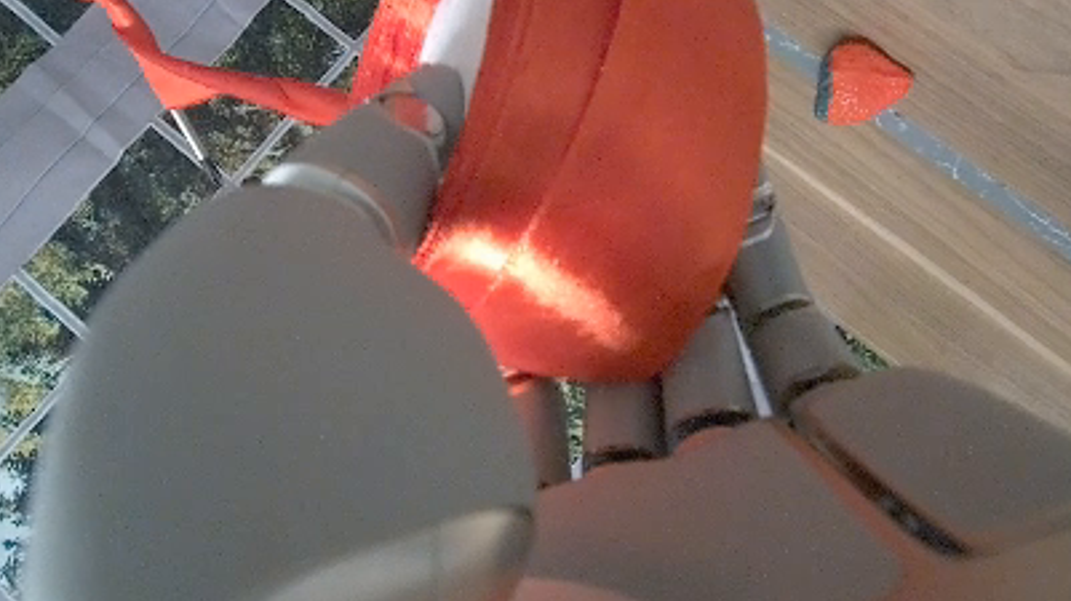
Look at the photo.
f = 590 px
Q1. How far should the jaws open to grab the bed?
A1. I don't see a bed.

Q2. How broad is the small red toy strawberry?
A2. 4 centimeters

